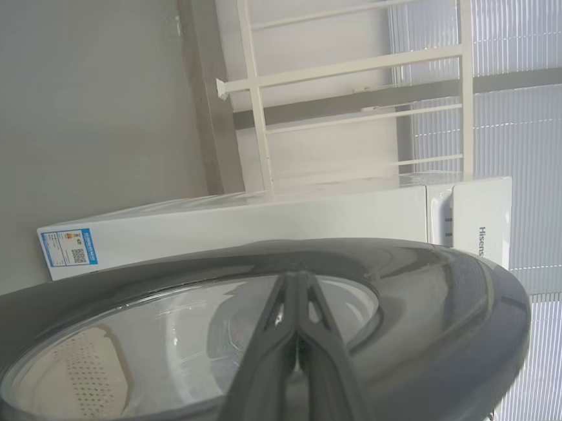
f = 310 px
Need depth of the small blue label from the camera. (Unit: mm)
535
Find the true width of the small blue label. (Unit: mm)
64
